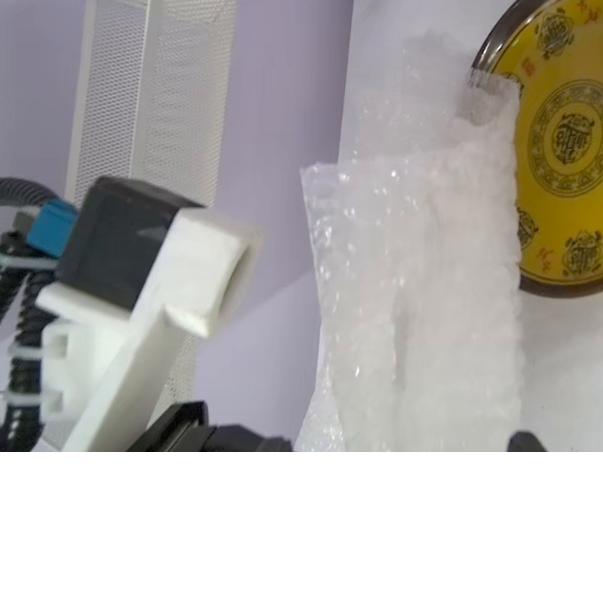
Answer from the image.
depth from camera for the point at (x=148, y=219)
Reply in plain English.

Its depth is about 14.3 centimeters.

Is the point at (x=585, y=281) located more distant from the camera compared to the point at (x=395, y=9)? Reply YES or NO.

NO

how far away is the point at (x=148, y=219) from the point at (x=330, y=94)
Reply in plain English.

Somewhere around 44.0 centimeters.

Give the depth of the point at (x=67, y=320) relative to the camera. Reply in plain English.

Roughly 14.6 centimeters from the viewpoint.

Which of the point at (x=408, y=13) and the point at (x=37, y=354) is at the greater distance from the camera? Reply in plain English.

The point at (x=408, y=13), by depth.

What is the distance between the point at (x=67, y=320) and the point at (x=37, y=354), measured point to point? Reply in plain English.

It's about 1.7 centimeters.

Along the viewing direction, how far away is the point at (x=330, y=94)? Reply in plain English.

It's about 54.9 centimeters away.

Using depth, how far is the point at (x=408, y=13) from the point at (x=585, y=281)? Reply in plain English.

About 28.7 centimeters, straight-line.

